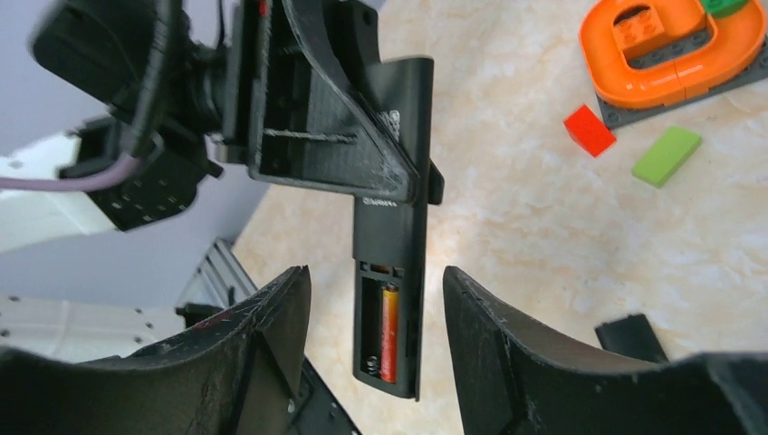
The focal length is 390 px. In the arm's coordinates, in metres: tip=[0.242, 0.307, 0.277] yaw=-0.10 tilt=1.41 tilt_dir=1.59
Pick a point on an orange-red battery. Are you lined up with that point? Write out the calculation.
Orange-red battery: at (390, 289)
Where the gripper would land if lowered vertically: (412, 293)
Offset right in the picture: about -0.010 m
Offset up in the picture: about 0.004 m
Picture right, in the arm's axes = (cos(yaw), sin(yaw)) = (cos(-0.10), sin(-0.10)) = (0.995, -0.100)
Picture up, in the arm's axes = (-sin(yaw), cos(yaw)) = (0.100, 0.995)
Move = offset right * picture right + offset up * picture up = -0.010 * (0.995, -0.100) + 0.004 * (0.100, 0.995) = (-0.010, 0.005) m
New position = tip + move = (0.242, 0.307) + (-0.010, 0.005) = (0.232, 0.312) m
Distance to move = sqrt((-0.010)^2 + 0.005^2) = 0.011 m
Lined up (within 0.02 m)? 0.011 < 0.02, so yes
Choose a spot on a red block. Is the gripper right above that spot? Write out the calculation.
Red block: at (590, 133)
Where the gripper would land if lowered vertically: (412, 293)
Offset right in the picture: about 0.080 m
Offset up in the picture: about 0.199 m
Picture right, in the arm's axes = (cos(yaw), sin(yaw)) = (cos(-0.10), sin(-0.10)) = (0.995, -0.100)
Picture up, in the arm's axes = (-sin(yaw), cos(yaw)) = (0.100, 0.995)
Move = offset right * picture right + offset up * picture up = 0.080 * (0.995, -0.100) + 0.199 * (0.100, 0.995) = (0.100, 0.190) m
New position = tip + move = (0.242, 0.307) + (0.100, 0.190) = (0.342, 0.497) m
Distance to move = sqrt(0.100^2 + 0.190^2) = 0.215 m
Lined up (within 0.02 m)? 0.215 >= 0.02, so no
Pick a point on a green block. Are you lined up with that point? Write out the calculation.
Green block: at (678, 142)
Where the gripper would land if lowered vertically: (412, 293)
Offset right in the picture: about 0.140 m
Offset up in the picture: about 0.162 m
Picture right, in the arm's axes = (cos(yaw), sin(yaw)) = (cos(-0.10), sin(-0.10)) = (0.995, -0.100)
Picture up, in the arm's axes = (-sin(yaw), cos(yaw)) = (0.100, 0.995)
Move = offset right * picture right + offset up * picture up = 0.140 * (0.995, -0.100) + 0.162 * (0.100, 0.995) = (0.155, 0.147) m
New position = tip + move = (0.242, 0.307) + (0.155, 0.147) = (0.397, 0.454) m
Distance to move = sqrt(0.155^2 + 0.147^2) = 0.214 m
Lined up (within 0.02 m)? 0.214 >= 0.02, so no
